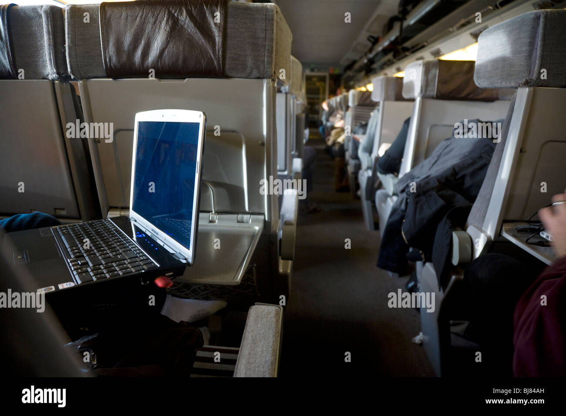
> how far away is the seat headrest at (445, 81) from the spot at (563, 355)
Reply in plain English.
They're about 1.25 m apart.
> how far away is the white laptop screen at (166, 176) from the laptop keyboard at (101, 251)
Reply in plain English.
They're about 0.18 m apart.
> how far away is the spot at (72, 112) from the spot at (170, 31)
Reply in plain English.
They're about 0.32 m apart.
